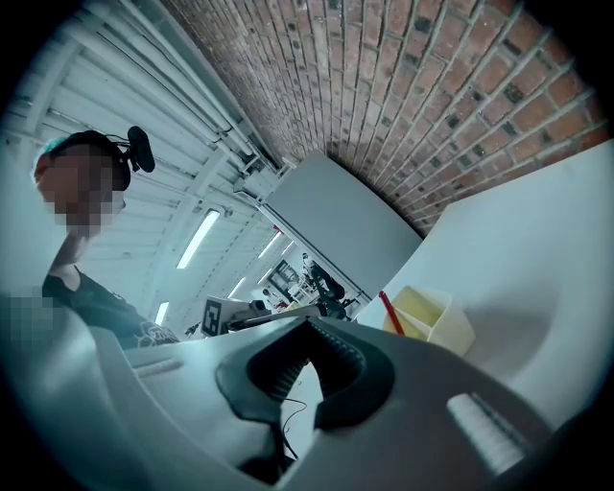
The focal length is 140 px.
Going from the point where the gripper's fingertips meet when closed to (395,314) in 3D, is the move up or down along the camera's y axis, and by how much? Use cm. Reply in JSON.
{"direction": "down", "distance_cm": 7.2}

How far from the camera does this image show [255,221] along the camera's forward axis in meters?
3.509

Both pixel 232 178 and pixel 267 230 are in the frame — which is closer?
pixel 232 178

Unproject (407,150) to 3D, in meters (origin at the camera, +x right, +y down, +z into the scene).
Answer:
(0.386, -0.365, 0.442)

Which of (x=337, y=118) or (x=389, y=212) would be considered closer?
(x=337, y=118)

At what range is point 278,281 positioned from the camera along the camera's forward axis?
11.893 ft

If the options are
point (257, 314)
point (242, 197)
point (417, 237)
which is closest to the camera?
point (257, 314)

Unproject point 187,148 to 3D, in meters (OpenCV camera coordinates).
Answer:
(-1.413, -1.124, 1.224)

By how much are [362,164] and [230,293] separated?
435.2 cm

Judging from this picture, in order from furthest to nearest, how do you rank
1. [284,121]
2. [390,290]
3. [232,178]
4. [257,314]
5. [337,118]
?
[232,178] → [284,121] → [337,118] → [390,290] → [257,314]

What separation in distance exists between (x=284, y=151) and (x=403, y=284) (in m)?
1.735

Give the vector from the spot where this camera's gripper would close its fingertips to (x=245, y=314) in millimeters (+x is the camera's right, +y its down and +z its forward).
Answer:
(-90, 56, 95)

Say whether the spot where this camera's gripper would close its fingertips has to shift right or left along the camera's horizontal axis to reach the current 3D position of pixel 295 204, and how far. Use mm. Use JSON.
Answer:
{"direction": "left", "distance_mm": 71}

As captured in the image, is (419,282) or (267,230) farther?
(267,230)

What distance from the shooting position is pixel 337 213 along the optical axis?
0.820 metres

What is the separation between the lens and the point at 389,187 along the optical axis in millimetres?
744

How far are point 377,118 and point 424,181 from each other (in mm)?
327

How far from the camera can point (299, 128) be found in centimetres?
86.5

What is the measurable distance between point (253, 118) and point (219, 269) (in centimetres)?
356.3

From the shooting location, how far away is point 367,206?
79.7 cm

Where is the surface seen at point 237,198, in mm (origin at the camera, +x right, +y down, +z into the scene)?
(-1371, -871, 2596)

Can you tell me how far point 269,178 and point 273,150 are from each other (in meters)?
0.744

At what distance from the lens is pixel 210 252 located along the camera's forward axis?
2.976m

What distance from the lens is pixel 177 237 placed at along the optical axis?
1937 millimetres

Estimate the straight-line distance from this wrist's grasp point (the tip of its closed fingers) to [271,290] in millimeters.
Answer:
3788

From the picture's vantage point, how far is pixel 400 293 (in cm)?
23.2

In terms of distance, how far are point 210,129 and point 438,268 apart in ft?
6.065
